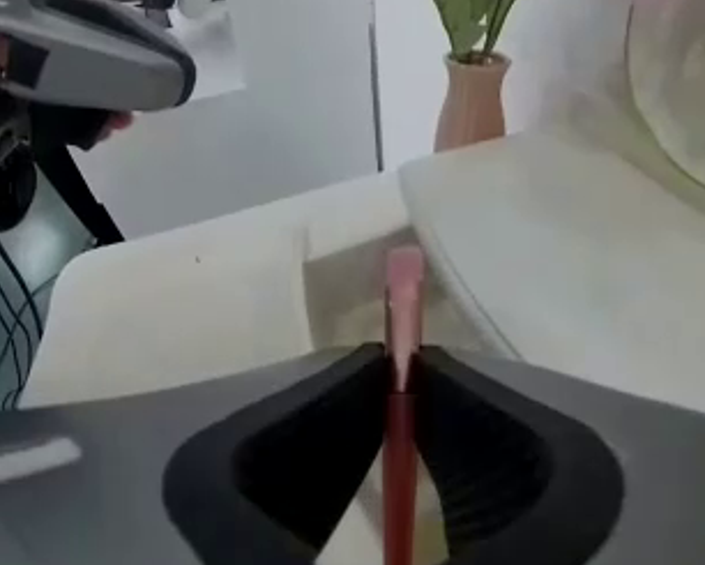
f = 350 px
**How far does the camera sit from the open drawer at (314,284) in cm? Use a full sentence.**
The open drawer at (314,284) lies at roughly 17.7 centimetres from the camera.

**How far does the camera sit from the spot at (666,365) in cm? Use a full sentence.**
In camera coordinates, the spot at (666,365) has a depth of 9.6 centimetres.

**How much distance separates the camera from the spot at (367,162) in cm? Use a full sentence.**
Judging by eye, the spot at (367,162) is 75.0 centimetres from the camera.

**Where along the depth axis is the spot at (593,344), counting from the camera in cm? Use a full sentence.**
The spot at (593,344) lies at roughly 10.7 centimetres from the camera.

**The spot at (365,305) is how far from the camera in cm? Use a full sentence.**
In this image, the depth of the spot at (365,305) is roughly 20.5 centimetres.

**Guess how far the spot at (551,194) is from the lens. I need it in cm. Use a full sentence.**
The distance from the camera to the spot at (551,194) is 15.3 centimetres.

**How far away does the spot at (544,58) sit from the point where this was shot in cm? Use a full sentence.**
From where the picture was taken, the spot at (544,58) is about 20.2 centimetres away.

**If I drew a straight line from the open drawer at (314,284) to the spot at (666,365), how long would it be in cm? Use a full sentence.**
A string stretched from the open drawer at (314,284) to the spot at (666,365) would measure 15.2 centimetres.

